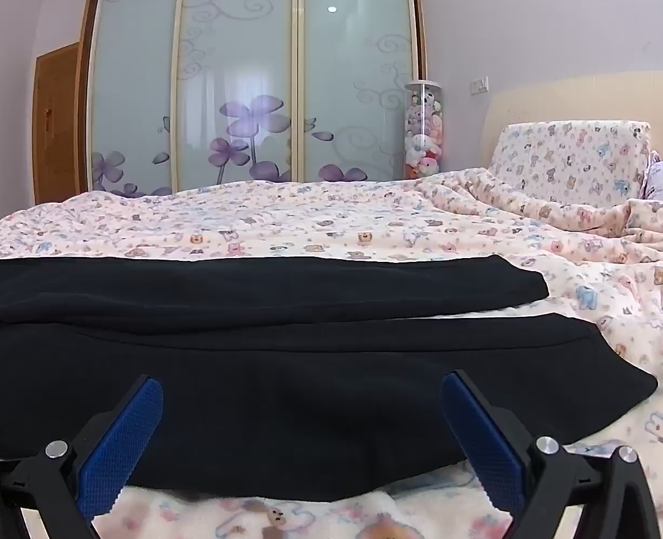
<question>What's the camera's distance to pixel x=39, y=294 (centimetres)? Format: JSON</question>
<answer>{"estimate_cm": 27.5}</answer>
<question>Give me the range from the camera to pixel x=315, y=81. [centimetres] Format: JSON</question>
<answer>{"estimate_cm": 199.9}</answer>
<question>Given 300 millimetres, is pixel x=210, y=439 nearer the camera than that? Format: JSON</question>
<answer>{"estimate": true}</answer>
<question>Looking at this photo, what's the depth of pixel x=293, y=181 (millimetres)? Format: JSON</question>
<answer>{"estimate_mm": 2181}</answer>
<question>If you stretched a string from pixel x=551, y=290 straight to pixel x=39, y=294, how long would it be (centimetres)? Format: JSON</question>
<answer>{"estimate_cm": 63.0}</answer>
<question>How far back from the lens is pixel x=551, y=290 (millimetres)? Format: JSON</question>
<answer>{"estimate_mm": 374}</answer>
